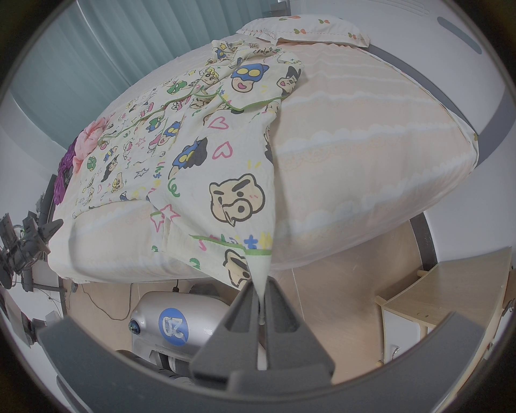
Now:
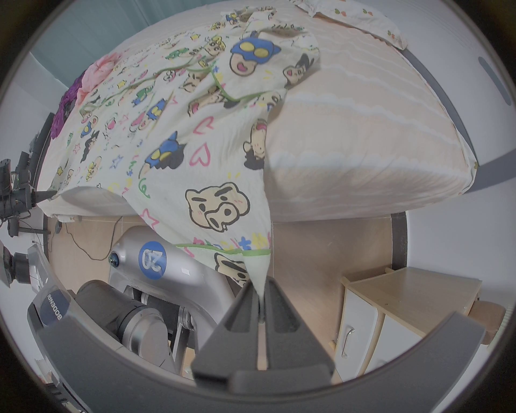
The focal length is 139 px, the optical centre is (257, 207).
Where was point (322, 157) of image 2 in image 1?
[332, 213]
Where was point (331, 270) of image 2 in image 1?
[362, 293]
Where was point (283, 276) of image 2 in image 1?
[313, 313]
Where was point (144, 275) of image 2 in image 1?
[168, 341]
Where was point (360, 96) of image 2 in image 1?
[352, 120]
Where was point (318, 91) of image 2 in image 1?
[308, 131]
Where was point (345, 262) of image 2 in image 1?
[375, 280]
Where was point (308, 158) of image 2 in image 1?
[317, 218]
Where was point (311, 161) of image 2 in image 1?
[321, 221]
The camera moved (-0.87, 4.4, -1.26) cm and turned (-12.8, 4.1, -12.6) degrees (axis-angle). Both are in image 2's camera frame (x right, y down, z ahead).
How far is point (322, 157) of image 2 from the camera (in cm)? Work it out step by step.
Same point in image 1: (332, 213)
Lens distortion: too large to triangulate
Depth ~ 13.2 cm
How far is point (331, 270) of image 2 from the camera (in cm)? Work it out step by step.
Same point in image 1: (362, 293)
Lens distortion: too large to triangulate
Depth ~ 49.9 cm
